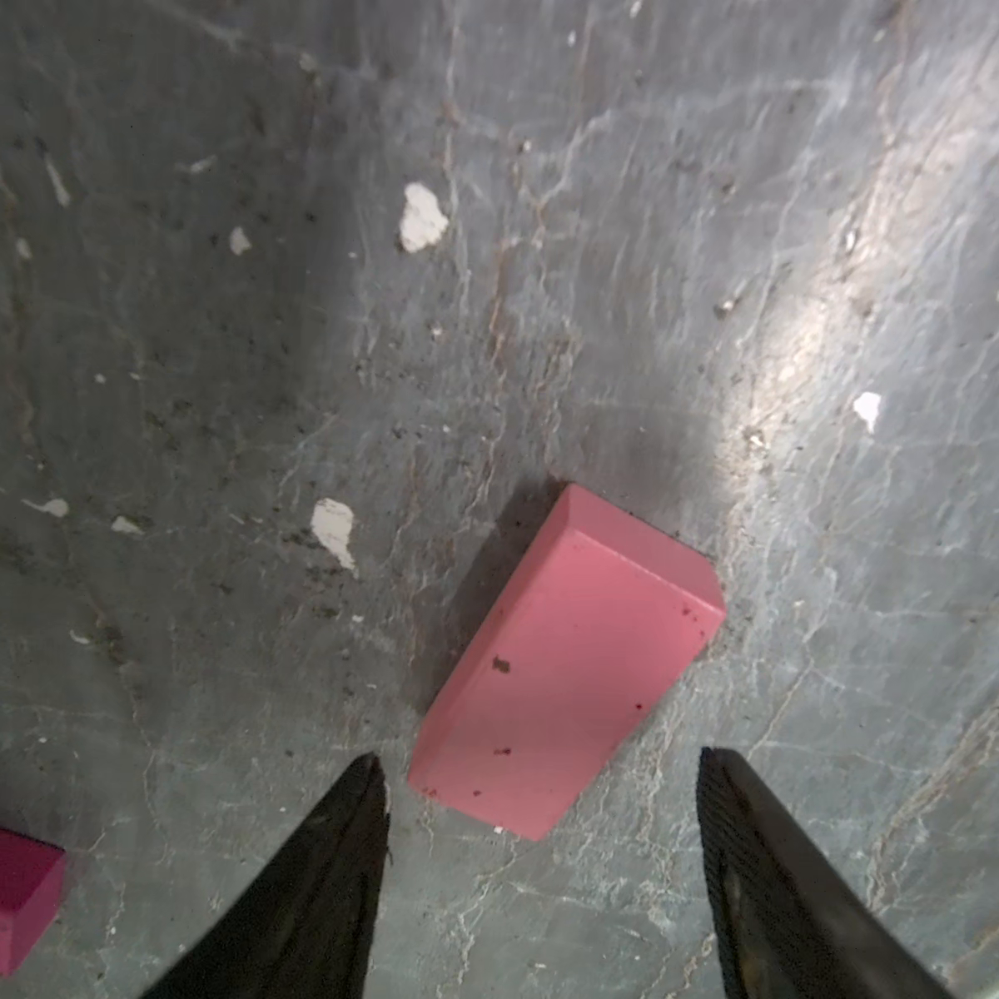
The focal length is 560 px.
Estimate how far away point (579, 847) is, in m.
0.13
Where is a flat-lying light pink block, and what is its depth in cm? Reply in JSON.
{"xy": [604, 615], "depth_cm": 8.5}
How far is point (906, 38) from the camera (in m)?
0.07
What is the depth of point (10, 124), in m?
0.08
